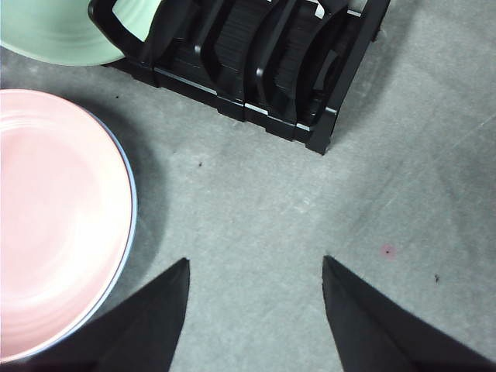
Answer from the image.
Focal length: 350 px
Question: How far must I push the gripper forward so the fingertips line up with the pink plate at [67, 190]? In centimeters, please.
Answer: 16.3

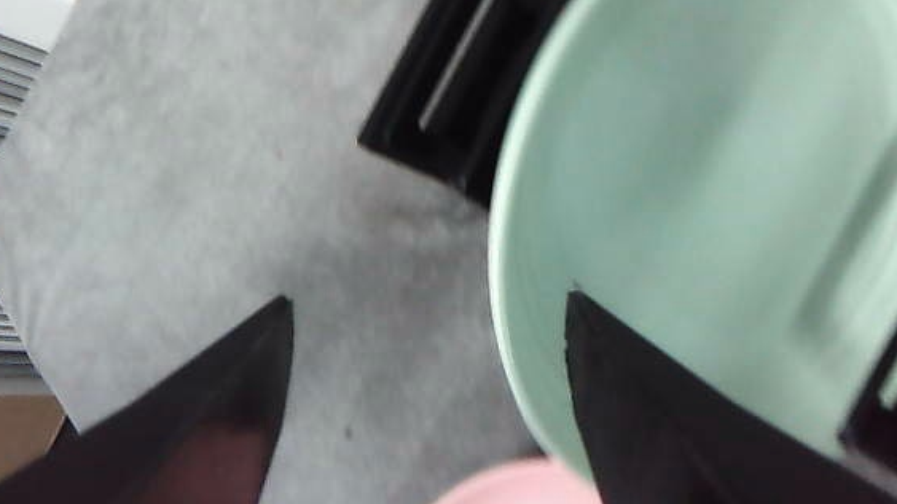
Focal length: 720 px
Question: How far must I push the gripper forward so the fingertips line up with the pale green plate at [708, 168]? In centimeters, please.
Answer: 11.9

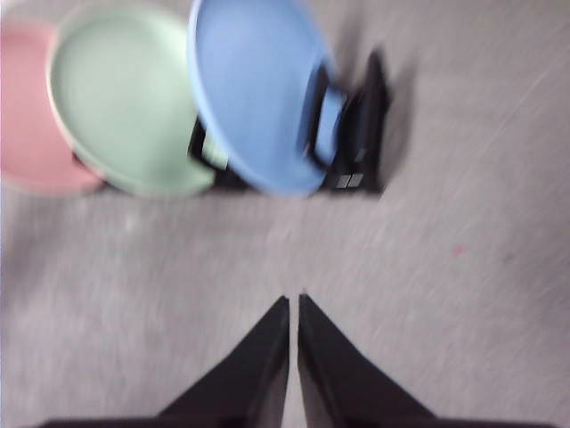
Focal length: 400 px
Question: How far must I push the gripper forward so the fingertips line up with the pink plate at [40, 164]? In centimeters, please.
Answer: 34.4

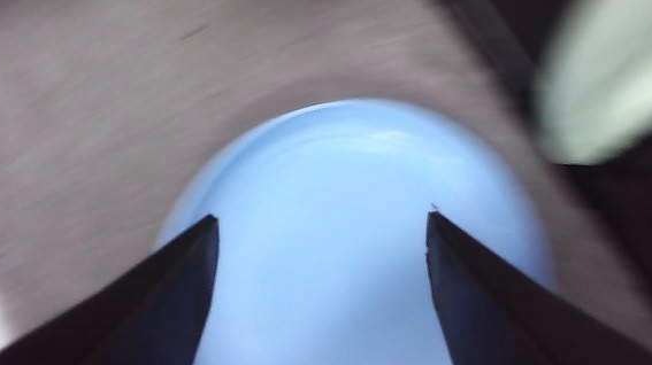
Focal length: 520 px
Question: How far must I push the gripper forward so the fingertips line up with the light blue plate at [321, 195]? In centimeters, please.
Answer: 14.9

